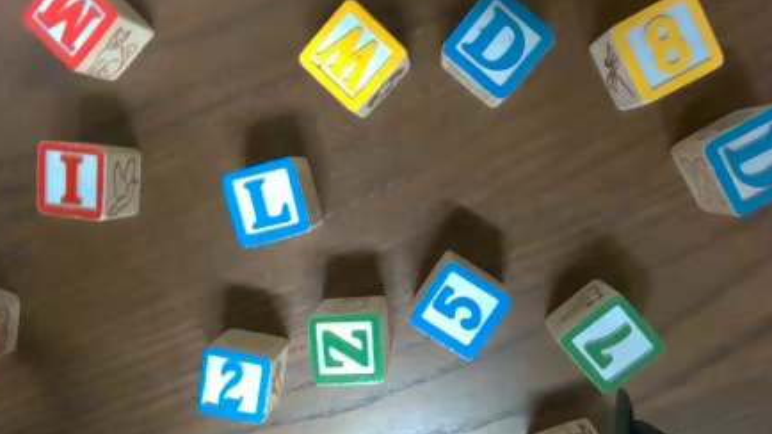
Measured across, the blue-lettered cube seen at x=463, y=303 comes to 0.03 metres.
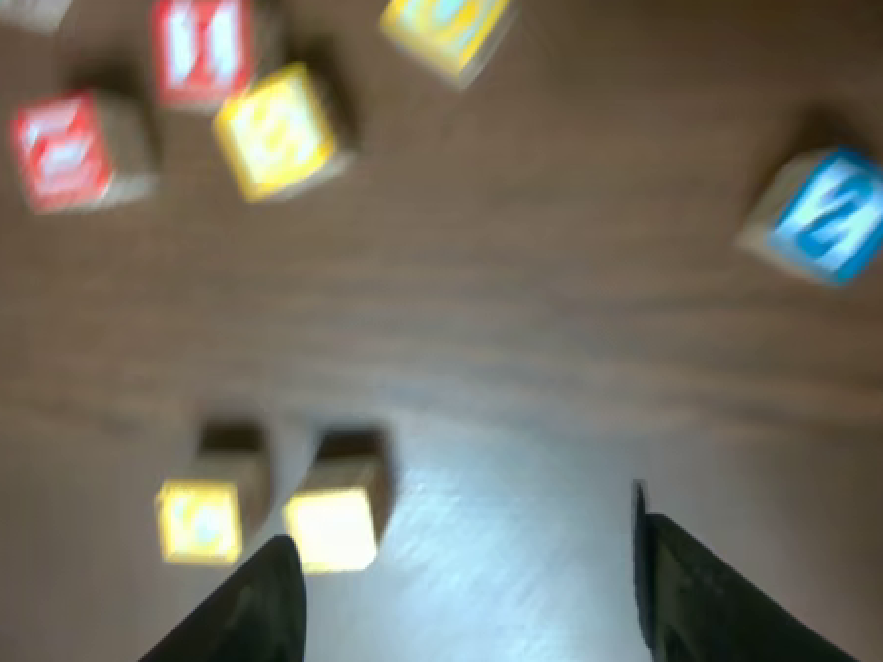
Measured across, the yellow cube seen at x=272, y=129 comes to 0.04 metres.
